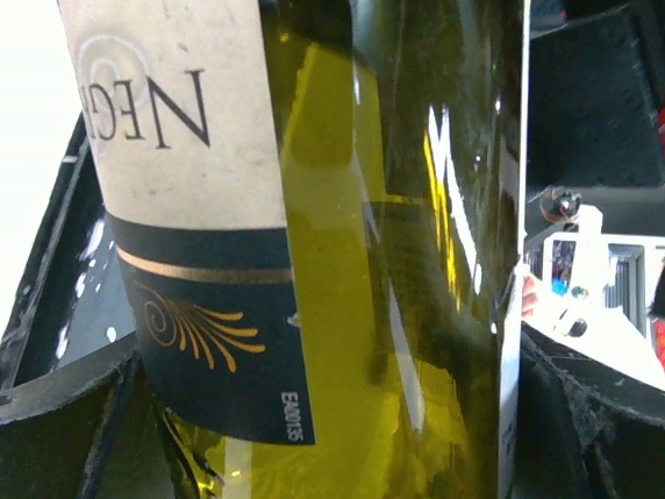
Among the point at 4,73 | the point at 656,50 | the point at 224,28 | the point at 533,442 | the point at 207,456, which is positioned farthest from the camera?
the point at 4,73

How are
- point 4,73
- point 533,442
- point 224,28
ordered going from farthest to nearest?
1. point 4,73
2. point 533,442
3. point 224,28

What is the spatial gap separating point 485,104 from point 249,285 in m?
0.038

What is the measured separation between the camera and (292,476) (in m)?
0.072

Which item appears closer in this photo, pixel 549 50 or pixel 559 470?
pixel 559 470

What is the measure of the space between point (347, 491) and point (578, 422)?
0.038m

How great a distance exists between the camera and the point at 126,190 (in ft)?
0.217

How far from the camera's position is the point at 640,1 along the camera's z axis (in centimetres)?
12.2

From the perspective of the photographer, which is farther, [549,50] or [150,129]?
[549,50]

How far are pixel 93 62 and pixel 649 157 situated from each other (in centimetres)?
13.8

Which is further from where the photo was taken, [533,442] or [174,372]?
[533,442]

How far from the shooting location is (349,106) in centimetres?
6.0

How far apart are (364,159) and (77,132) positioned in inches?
6.12

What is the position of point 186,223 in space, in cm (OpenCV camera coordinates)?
(-1.8, -0.3, 6.3)

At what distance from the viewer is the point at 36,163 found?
0.165m

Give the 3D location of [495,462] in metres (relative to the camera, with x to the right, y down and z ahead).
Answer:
(0.026, 0.034, 0.080)

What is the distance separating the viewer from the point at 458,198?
2.59 inches

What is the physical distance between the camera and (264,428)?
70 millimetres

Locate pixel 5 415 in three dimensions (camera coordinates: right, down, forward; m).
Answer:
(-0.041, 0.021, 0.063)

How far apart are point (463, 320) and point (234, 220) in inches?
1.36

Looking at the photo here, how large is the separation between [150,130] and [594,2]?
127mm

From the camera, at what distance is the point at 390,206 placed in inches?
2.52

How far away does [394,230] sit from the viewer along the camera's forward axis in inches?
2.56
